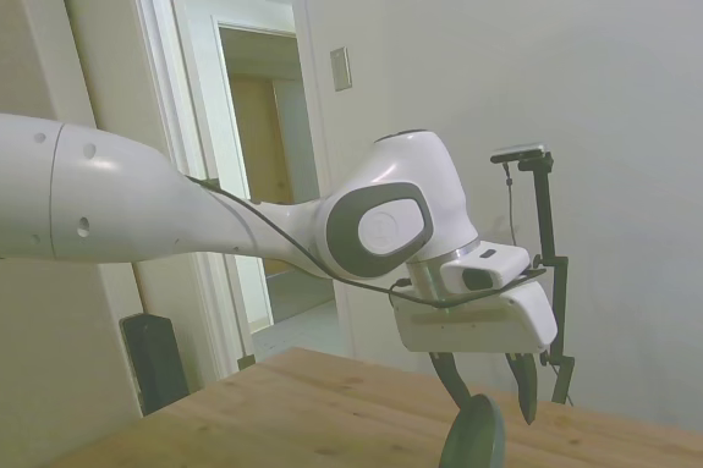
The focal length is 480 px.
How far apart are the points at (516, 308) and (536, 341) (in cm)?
3.9
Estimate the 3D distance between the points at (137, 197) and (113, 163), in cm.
2.9
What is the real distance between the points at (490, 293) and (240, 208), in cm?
27.6
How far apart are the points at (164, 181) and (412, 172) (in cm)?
22.8
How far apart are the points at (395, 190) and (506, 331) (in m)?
0.189
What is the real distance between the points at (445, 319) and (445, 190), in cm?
15.2
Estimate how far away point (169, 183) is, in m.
0.394
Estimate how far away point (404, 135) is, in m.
0.474
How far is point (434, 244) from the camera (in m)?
0.494
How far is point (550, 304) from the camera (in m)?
0.489
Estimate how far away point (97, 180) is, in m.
0.347
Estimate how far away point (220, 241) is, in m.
0.499
